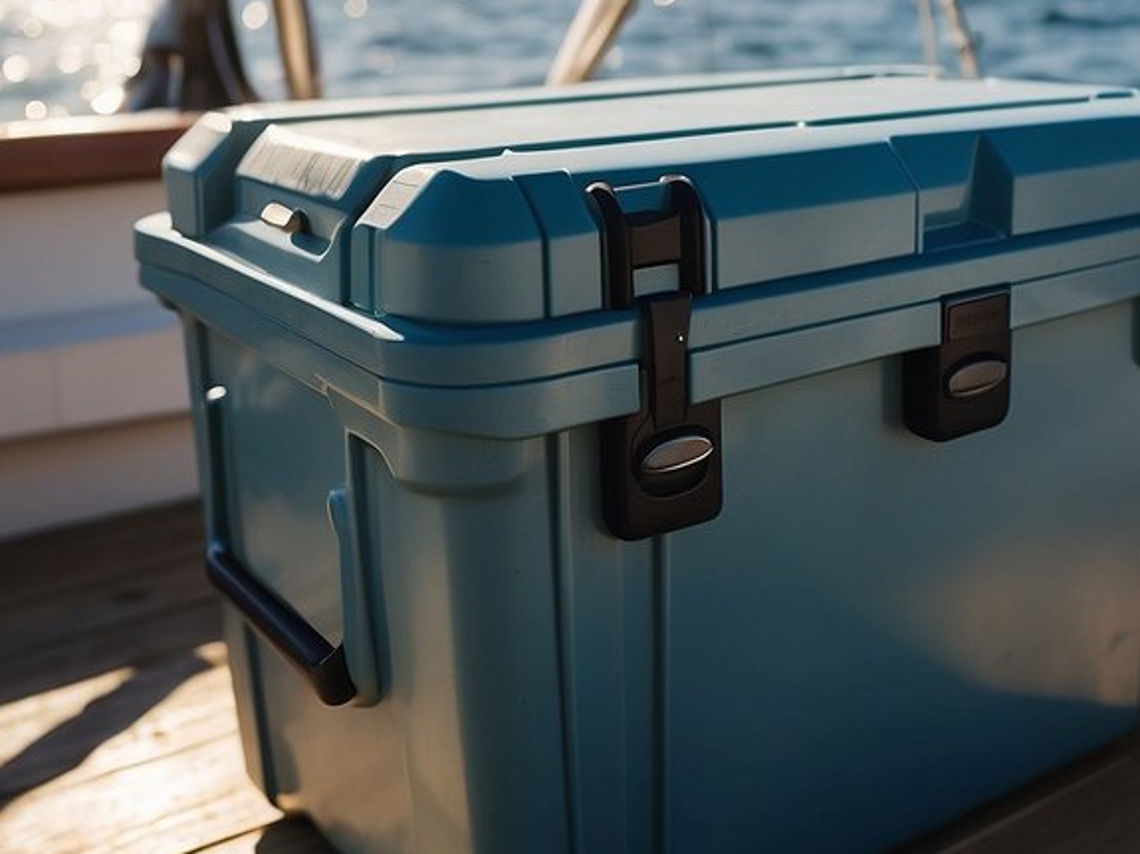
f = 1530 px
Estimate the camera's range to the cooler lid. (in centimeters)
77 cm
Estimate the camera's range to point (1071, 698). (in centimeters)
101 cm
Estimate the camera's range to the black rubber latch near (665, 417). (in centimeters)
73 cm
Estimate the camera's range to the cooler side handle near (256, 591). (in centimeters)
91 cm
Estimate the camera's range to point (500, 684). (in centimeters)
73 cm
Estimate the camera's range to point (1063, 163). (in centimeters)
86 cm
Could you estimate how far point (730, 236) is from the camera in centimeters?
74 cm
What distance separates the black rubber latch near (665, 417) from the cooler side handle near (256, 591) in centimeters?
33 cm
